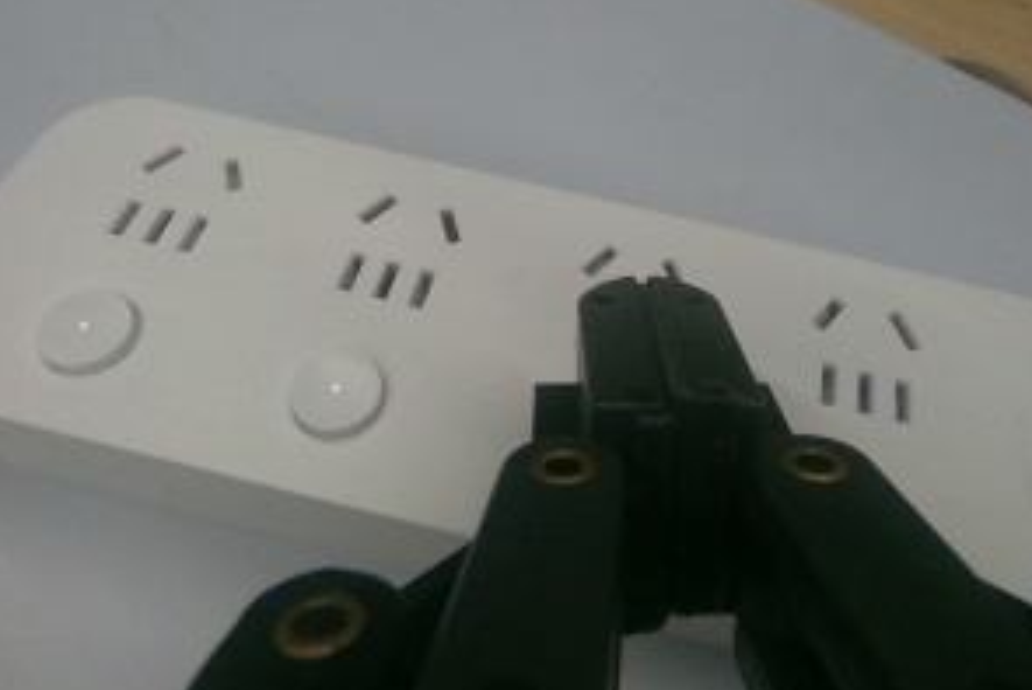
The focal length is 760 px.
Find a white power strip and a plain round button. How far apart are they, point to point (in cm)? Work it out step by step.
White power strip: pixel (236, 320), depth ≈ 12.4 cm
Plain round button: pixel (89, 327), depth ≈ 12.0 cm
Difference across the image ≈ 2.2 cm
Depth difference = 12.4 - 12.0 = 0.4 cm
Total distance = sqrt(difference across the image^2 + depth difference^2) = sqrt(2.2^2 + 0.4^2) = 2.2 cm
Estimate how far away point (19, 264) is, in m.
0.126
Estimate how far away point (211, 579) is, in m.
0.133
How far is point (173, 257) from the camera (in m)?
0.129
